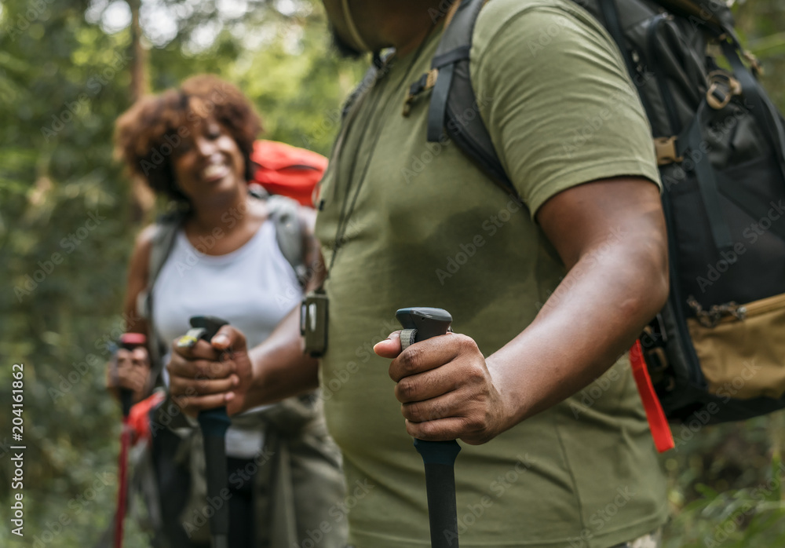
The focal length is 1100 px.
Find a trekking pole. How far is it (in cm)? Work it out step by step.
Pixel: (125, 436)
Opposite edges: (118, 546), (131, 333)
Apparent span = sqrt((131 - 118)^2 + (546 - 333)^2) = 213 px
Actual span: about 43.2 cm
Distance from the camera = focal length * actual span / apparent span = 1100 * 43.2 / 213 = 223.1 cm
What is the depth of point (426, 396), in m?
1.072
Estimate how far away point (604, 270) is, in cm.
113.9
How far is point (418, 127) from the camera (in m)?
1.291
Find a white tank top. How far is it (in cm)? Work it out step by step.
Pixel: (228, 297)
Opposite edges: (206, 240), (239, 457)
Apparent span = sqrt((239 - 206)^2 + (457 - 240)^2) = 219 px
Actual span: about 43.2 cm
Distance from the camera = focal length * actual span / apparent span = 1100 * 43.2 / 219 = 217.0 cm
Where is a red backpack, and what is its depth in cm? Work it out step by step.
Pixel: (288, 169)
Opposite edges: (251, 153), (316, 183)
Apparent span = sqrt((316 - 251)^2 + (183 - 153)^2) = 72 px
Actual span: about 16.0 cm
Distance from the camera = focal length * actual span / apparent span = 1100 * 16.0 / 72 = 244.4 cm
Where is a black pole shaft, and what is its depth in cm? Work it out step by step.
Pixel: (214, 447)
Opposite edges: (206, 316), (220, 546)
Apparent span = sqrt((220 - 206)^2 + (546 - 316)^2) = 230 px
Actual span: about 30.8 cm
Distance from the camera = focal length * actual span / apparent span = 1100 * 30.8 / 230 = 147.3 cm
